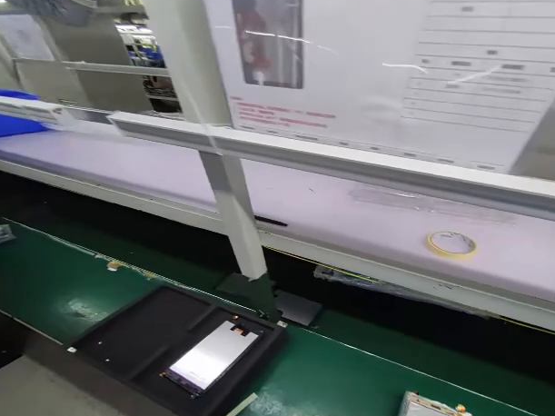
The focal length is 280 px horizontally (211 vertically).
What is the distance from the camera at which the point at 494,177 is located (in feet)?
0.72

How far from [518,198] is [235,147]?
294mm

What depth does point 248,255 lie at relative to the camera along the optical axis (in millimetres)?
585

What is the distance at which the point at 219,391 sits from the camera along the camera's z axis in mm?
575

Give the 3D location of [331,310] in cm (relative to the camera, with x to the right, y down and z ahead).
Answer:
(17.5, 45.1, 87.0)

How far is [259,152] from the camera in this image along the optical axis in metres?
0.35

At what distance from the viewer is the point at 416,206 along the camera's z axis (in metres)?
0.60

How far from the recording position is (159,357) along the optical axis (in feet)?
2.27

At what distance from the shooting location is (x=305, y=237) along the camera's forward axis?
0.55m

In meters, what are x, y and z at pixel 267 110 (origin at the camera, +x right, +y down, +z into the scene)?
(-0.006, -0.132, 0.334)

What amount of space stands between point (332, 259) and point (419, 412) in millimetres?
525

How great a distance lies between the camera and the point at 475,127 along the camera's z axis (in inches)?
8.81

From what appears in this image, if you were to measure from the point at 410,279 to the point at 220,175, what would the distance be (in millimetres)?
374

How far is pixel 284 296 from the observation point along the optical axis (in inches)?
37.50

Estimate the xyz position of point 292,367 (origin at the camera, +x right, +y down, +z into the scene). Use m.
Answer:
(0.035, 0.581, 0.699)
